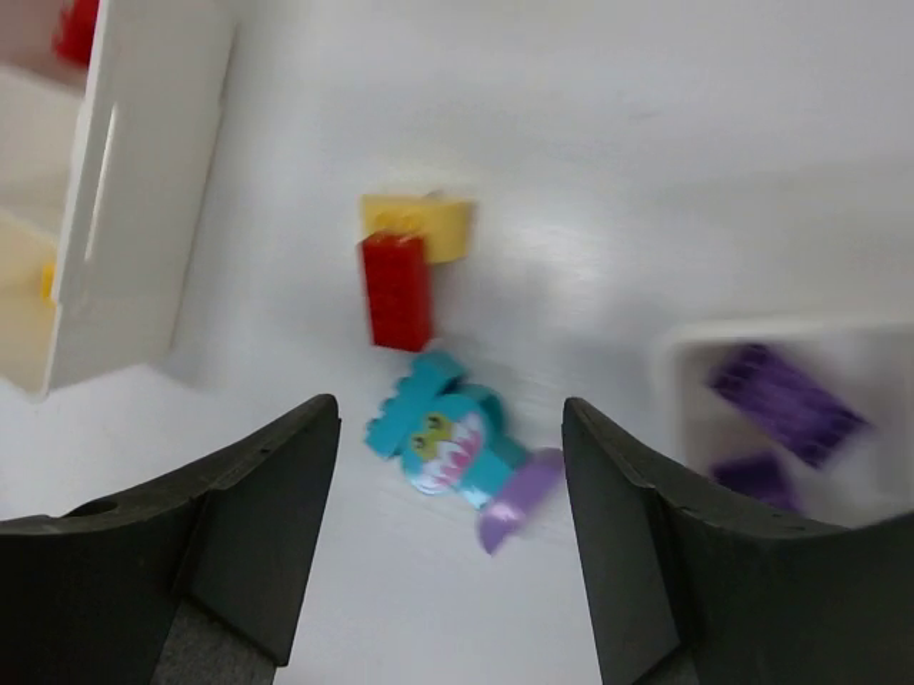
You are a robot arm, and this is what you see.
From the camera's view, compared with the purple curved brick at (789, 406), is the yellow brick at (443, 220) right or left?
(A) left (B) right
A
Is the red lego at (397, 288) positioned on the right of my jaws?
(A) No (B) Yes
A
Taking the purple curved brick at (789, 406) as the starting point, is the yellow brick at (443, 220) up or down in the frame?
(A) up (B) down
A
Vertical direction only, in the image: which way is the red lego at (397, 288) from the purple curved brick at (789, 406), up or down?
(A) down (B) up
B
